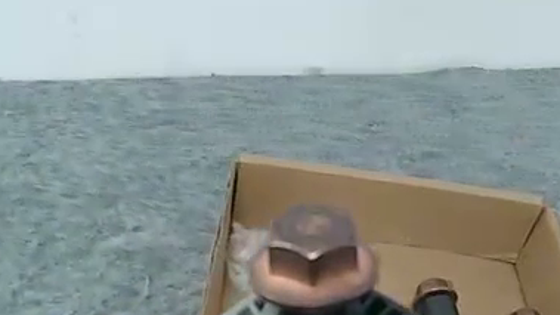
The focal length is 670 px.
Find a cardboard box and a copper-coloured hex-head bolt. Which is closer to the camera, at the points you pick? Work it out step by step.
Cardboard box: at (497, 241), depth ≈ 34.0 cm
Copper-coloured hex-head bolt: at (315, 263), depth ≈ 10.2 cm
Compare the depths: 10.2 < 34.0
Closer to the camera: copper-coloured hex-head bolt
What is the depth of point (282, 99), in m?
0.439
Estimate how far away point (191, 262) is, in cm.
30.9
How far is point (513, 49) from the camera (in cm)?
52.2
